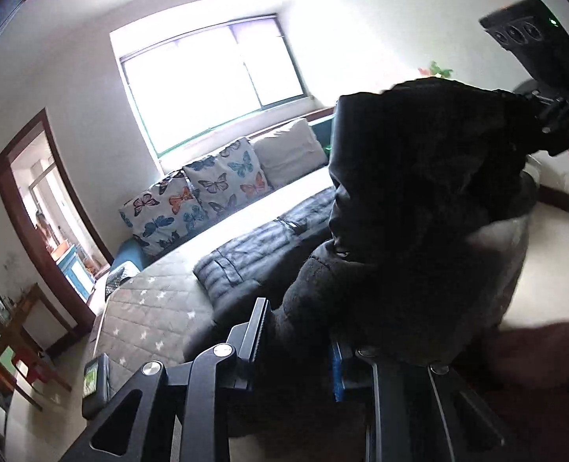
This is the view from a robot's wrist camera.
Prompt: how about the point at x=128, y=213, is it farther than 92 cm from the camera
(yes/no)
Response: Yes

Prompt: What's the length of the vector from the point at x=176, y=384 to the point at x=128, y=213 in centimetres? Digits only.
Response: 186

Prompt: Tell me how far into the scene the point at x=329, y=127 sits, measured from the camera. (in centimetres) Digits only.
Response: 219

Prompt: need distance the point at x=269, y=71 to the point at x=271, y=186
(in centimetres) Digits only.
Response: 174

